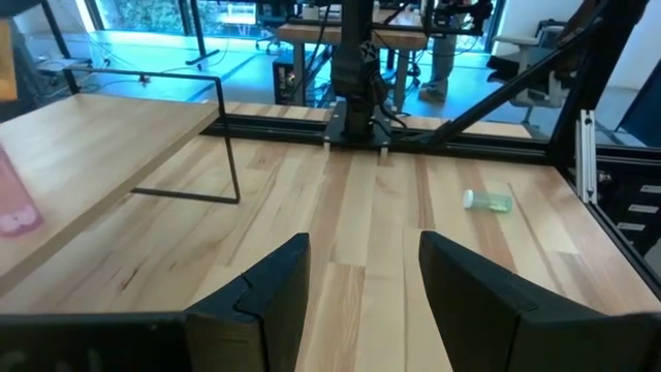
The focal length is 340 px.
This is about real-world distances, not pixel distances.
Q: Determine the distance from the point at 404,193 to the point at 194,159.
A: approx 0.368 m
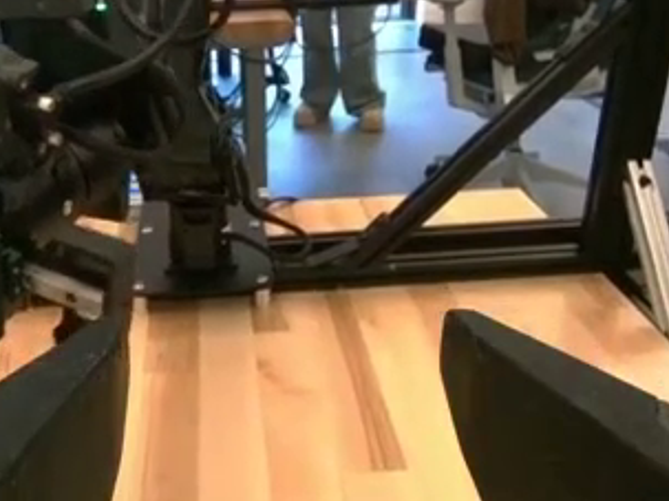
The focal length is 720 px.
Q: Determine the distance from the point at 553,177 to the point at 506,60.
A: approx 0.569 m
